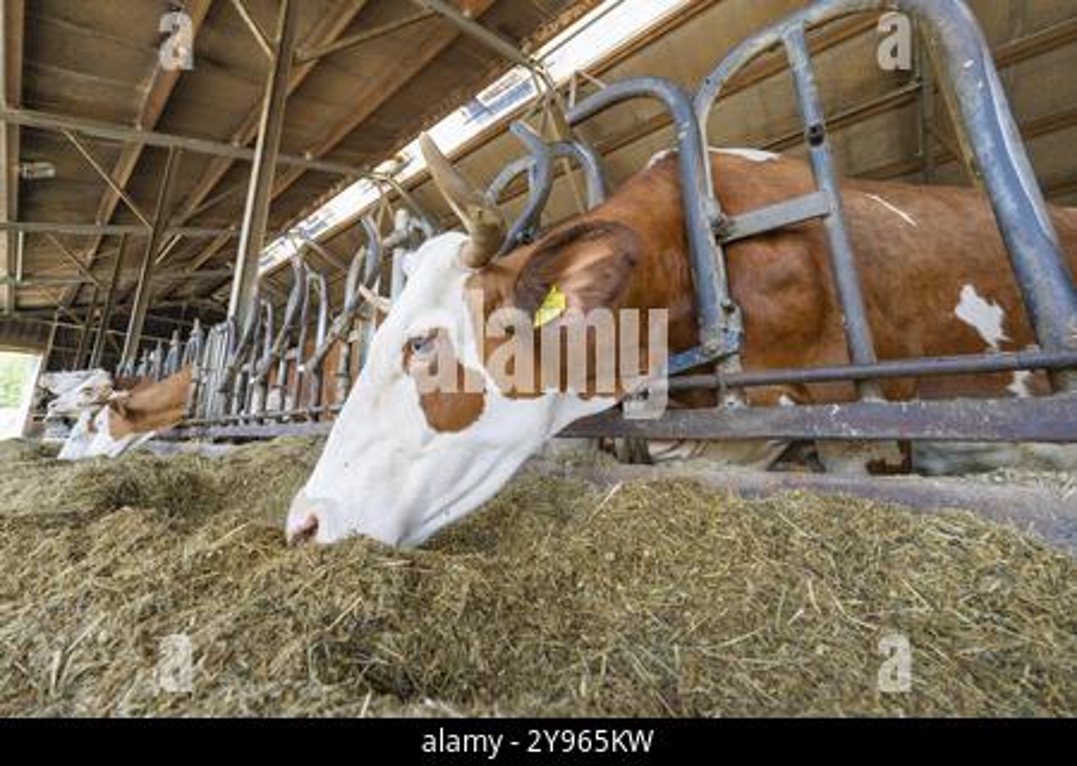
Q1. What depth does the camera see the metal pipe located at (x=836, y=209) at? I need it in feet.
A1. The metal pipe located at (x=836, y=209) sits 4.7 ft from the camera.

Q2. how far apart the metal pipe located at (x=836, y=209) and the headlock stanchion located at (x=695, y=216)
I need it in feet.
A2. Going straight from the metal pipe located at (x=836, y=209) to the headlock stanchion located at (x=695, y=216) covers 1.1 ft.

